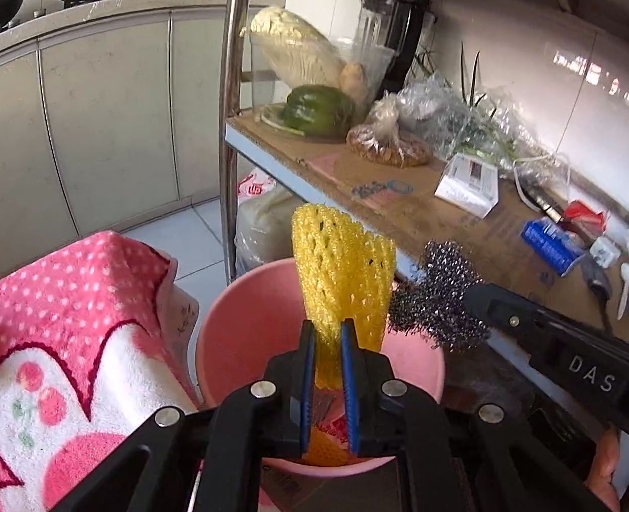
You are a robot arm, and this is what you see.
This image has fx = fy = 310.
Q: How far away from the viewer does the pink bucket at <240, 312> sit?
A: ~31.1 cm
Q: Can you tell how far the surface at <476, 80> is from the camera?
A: ~48.7 cm
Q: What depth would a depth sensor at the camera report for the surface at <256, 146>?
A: ~43.6 cm
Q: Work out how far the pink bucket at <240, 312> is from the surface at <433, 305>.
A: ~20.6 cm
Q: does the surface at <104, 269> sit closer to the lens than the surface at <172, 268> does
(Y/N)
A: Y
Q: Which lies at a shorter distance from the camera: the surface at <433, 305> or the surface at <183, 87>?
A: the surface at <433, 305>
